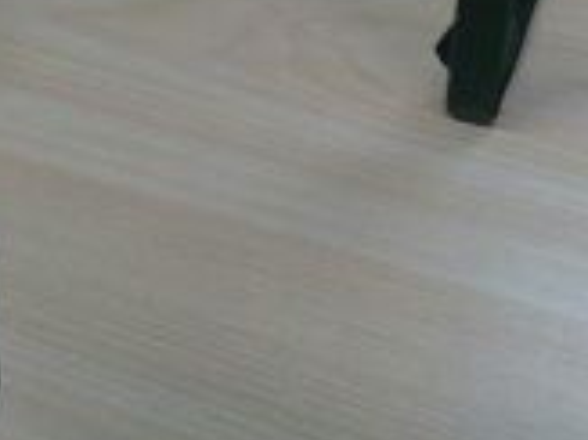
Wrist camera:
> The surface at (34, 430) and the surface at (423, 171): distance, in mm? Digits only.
107
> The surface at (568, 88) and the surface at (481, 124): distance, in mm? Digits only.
27
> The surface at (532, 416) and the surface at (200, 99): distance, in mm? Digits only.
117
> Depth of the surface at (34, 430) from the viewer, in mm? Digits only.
161
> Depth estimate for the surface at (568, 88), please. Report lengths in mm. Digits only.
206
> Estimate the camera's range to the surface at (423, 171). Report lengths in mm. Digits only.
194
